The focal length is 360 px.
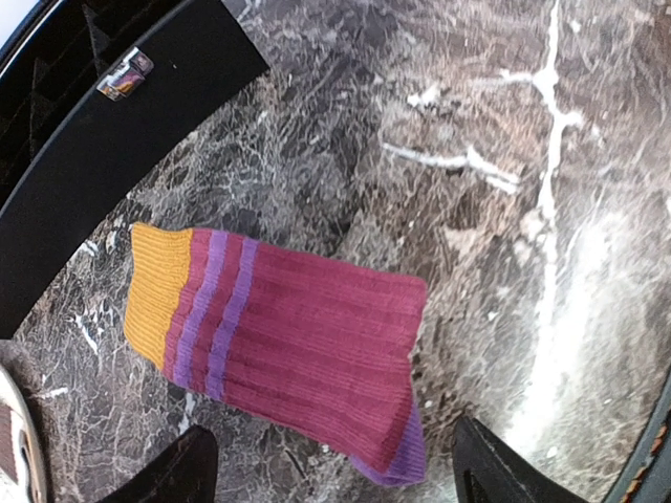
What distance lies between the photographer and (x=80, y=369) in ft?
0.697

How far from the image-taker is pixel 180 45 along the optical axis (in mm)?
161

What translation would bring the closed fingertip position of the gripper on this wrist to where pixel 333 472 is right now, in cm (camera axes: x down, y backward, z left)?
(5.2, -5.9, -0.1)

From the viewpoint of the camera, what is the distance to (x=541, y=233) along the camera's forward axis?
0.143 meters

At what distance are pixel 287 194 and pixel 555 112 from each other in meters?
0.148

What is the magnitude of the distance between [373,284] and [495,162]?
8.4 cm

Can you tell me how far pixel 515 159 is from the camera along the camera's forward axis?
0.502 ft

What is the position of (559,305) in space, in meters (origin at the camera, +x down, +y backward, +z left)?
(0.023, -0.135, -0.102)

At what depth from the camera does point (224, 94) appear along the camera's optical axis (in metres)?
0.208

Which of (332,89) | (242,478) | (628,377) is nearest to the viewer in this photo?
(628,377)

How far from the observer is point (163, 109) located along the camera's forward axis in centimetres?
19.0

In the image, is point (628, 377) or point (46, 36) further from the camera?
point (46, 36)

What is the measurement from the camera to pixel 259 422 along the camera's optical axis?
165 millimetres

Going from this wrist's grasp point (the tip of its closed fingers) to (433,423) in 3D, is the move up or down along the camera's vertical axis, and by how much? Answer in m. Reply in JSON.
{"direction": "down", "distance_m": 0.023}

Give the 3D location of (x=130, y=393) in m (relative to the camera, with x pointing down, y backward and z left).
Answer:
(0.089, -0.193, 0.124)

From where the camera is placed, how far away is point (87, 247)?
0.232m

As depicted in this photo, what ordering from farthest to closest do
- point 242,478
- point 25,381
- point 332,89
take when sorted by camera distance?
point 25,381, point 332,89, point 242,478

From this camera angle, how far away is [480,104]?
16.4 cm

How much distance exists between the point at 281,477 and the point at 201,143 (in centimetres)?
20.0

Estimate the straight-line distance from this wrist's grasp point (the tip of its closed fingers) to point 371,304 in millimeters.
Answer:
63

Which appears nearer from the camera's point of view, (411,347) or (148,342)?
(411,347)

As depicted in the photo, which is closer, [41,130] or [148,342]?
[148,342]

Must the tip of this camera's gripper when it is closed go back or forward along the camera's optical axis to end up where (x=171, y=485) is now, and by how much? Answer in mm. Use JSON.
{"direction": "back", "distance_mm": 29}

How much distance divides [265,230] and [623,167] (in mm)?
190

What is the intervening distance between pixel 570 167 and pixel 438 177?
6.8cm

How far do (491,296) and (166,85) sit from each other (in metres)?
0.202

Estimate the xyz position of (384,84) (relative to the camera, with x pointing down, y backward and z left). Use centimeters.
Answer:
(-9.3, -18.3, -3.2)
